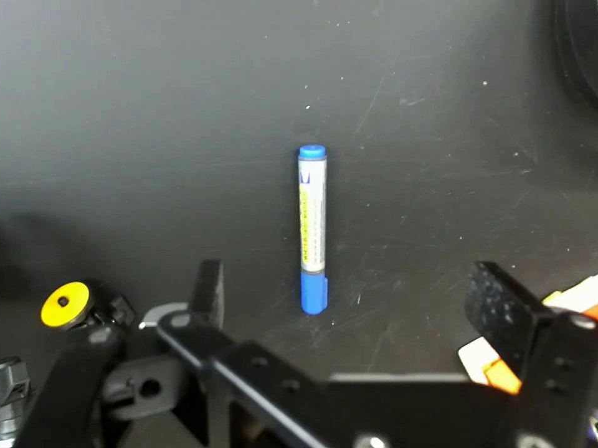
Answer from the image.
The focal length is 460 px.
Input: Give the 3D distance separating the point at (521, 114) and the black tabletop at (111, 111). [inches] A rough figure will do.
Output: 11 inches.
Input: Depth ordering question: the point at (400, 262) in front of the black tabletop at (111, 111) relative to the camera? Answer yes or no.
Output: No.
Input: Which one's further back, the point at (24, 53) or the point at (91, 221)?
Output: The point at (91, 221).
Input: What distance is there between the point at (400, 262) and the blue-capped marker at (313, 214), in inches? A rough figure will do.
Output: 4 inches.
